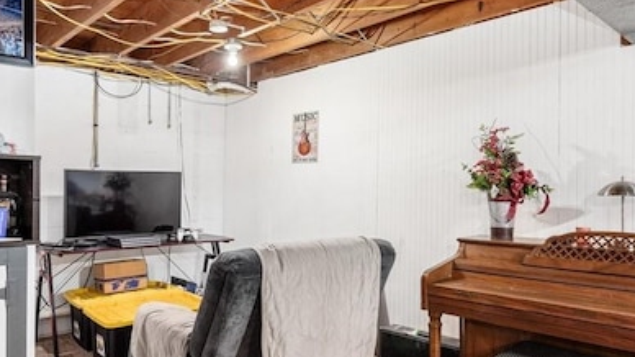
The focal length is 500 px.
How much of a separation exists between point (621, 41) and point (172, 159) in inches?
152

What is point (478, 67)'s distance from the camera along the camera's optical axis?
315 cm

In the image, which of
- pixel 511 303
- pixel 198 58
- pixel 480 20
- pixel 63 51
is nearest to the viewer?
pixel 511 303

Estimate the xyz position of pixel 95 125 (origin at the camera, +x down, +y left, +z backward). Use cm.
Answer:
(-46, 195, -451)

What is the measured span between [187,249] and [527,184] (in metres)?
3.44

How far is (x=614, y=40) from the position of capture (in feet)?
8.53

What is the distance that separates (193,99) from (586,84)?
3.63m

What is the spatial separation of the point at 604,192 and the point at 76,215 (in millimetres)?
3725

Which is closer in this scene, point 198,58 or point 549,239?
point 549,239

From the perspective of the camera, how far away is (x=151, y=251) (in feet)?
15.7

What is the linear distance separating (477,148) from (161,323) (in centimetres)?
209

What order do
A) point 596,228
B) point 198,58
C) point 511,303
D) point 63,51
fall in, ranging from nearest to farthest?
point 511,303
point 596,228
point 63,51
point 198,58

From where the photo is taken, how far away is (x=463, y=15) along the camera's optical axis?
3.28 metres

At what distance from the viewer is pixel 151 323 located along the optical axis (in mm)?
2465

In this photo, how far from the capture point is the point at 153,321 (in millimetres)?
2467

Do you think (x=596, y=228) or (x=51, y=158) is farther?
(x=51, y=158)

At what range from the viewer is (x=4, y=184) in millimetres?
1995

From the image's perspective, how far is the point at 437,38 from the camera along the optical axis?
339 centimetres

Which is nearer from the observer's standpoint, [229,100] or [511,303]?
[511,303]

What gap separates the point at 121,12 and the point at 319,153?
1.82 m

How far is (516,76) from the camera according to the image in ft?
9.77

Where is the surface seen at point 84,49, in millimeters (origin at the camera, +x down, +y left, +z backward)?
(-1115, 2037, -4518)

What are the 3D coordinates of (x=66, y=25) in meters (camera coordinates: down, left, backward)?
(-1.08, 1.79, -3.69)
